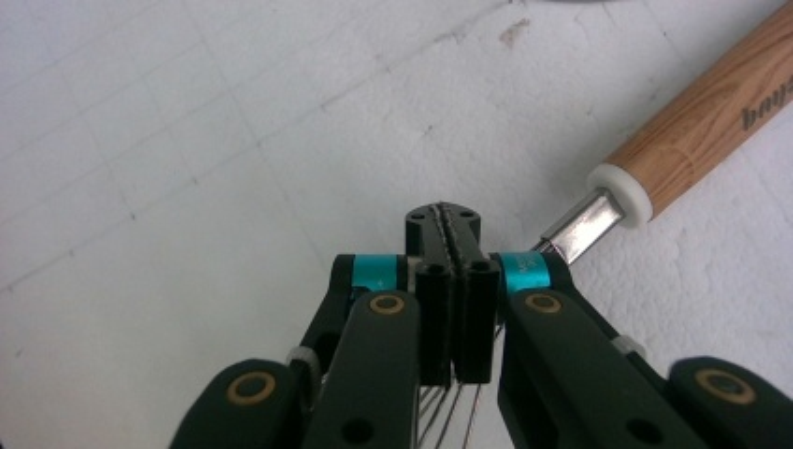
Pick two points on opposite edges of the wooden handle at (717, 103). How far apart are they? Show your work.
Physical span ≈ 2.1 cm
Opposite edges: (696, 79), (746, 137)
Span in pixels = √((746 - 696)² + (137 - 79)²) = 77 px
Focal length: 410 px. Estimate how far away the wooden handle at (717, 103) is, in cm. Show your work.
Distance = focal length · physical span / span in pixels = 410 · 2.1 / 77 = 11.2 cm
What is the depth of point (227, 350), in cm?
12.8
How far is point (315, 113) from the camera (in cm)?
13.0
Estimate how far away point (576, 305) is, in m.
0.07
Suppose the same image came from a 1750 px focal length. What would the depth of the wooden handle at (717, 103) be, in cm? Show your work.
Distance = focal length · physical span / span in pixels = 1750 · 2.1 / 77 = 47.7 cm
